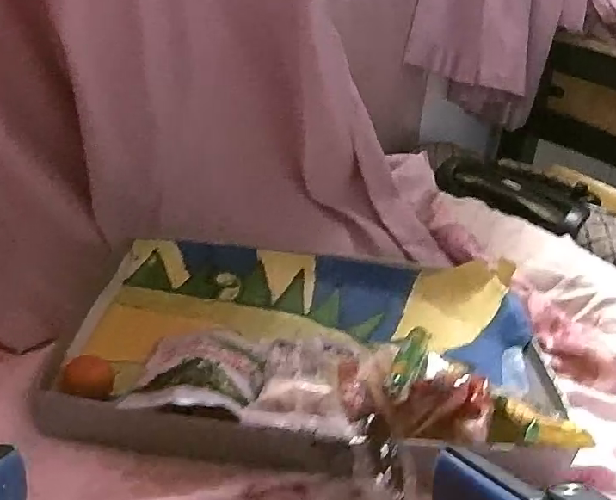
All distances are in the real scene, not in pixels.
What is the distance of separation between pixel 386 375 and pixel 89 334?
23.5 cm

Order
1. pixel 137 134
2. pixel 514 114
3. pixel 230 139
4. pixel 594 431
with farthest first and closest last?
pixel 514 114
pixel 230 139
pixel 137 134
pixel 594 431

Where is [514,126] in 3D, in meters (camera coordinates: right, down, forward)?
(0.341, -0.204, 0.996)

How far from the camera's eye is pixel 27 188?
51.9cm

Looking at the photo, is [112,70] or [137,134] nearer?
[112,70]

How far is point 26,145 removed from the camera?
51.6 centimetres

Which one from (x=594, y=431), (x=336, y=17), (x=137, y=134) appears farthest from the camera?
(x=336, y=17)

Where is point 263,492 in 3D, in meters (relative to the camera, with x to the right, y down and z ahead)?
(-0.024, 0.142, 0.355)

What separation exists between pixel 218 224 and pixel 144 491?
1.148 ft

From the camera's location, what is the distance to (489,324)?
0.551 metres

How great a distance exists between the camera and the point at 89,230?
582 mm

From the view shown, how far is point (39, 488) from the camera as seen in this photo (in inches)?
12.68

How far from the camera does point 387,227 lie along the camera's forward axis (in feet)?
2.205

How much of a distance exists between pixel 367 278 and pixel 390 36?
40.2cm

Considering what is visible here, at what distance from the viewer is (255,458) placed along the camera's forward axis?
0.370 metres

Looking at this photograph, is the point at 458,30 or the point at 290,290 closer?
the point at 290,290

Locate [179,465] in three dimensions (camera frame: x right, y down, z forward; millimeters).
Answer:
(-76, 129, 364)

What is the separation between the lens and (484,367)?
49.9 centimetres

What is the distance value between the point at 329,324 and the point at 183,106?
0.836 ft

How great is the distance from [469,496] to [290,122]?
55.2 centimetres

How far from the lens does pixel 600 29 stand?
88.2 cm

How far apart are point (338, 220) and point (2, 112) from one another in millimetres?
350
